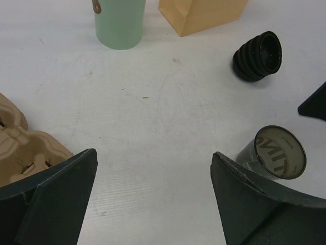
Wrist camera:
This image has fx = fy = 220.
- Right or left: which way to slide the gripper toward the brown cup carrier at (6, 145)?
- Left.
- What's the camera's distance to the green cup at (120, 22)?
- 43.2 centimetres.
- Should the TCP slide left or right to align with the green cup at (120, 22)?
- Left.
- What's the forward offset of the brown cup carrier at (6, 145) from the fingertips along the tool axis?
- 8.6 centimetres.
